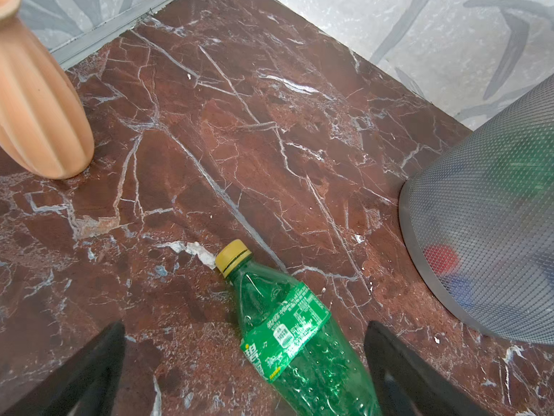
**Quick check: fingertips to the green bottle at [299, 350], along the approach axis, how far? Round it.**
5 cm

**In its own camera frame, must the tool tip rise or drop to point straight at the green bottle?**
down

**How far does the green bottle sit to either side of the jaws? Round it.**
right: 4 cm

